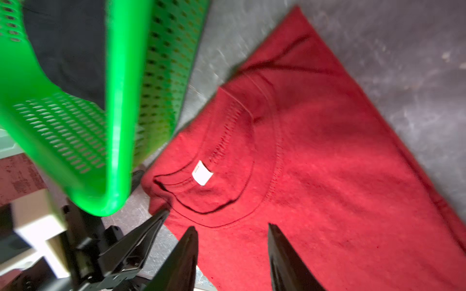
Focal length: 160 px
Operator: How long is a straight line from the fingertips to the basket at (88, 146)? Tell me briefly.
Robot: approx 189 millimeters
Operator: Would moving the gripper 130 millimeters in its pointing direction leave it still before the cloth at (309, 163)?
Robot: no
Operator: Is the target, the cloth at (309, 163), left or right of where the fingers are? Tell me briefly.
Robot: Looks like right.
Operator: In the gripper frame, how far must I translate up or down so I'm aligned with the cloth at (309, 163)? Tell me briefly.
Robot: Estimate: 13 millimeters up.
